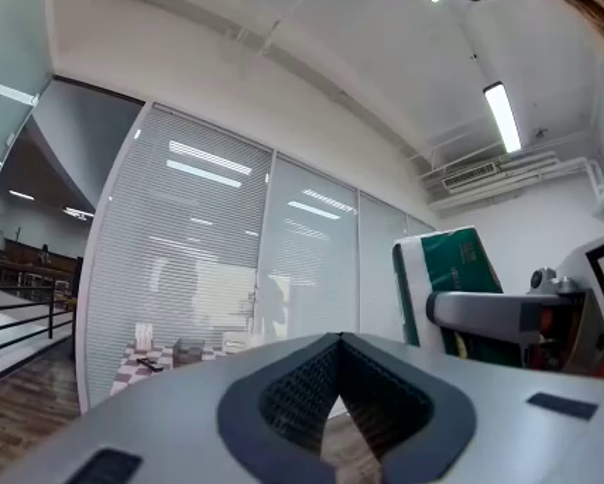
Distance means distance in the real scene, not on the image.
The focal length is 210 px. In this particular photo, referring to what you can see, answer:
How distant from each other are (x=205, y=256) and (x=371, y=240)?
1763 millimetres

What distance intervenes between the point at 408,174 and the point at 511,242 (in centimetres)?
218.6

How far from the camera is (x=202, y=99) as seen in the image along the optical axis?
150.8cm

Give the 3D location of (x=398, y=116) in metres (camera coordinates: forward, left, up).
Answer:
(2.395, -1.253, 1.707)

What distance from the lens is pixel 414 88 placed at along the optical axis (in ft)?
6.524

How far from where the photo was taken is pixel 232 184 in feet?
5.269

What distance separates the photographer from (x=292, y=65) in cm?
202.5

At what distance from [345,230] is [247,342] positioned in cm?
140.2

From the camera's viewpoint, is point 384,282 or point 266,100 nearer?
point 266,100

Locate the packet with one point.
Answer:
(452, 275)

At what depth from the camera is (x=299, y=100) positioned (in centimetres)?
212.4

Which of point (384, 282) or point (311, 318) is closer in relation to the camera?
point (311, 318)

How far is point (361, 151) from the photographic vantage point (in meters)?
2.597

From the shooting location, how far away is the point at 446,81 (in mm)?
1764

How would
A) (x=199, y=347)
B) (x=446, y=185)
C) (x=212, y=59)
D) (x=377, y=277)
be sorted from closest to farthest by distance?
(x=199, y=347), (x=212, y=59), (x=377, y=277), (x=446, y=185)

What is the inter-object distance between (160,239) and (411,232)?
308.0cm

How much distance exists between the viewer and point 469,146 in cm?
265.6

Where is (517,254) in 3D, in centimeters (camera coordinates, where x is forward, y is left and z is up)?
(243.7, -349.7, -25.6)
